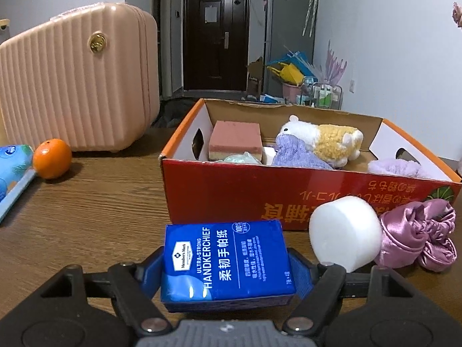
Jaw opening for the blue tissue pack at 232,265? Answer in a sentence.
I'd say 69 mm.

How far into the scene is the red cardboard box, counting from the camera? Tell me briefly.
210 mm from the camera.

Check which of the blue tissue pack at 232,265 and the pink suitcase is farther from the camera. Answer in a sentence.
The farther one is the pink suitcase.

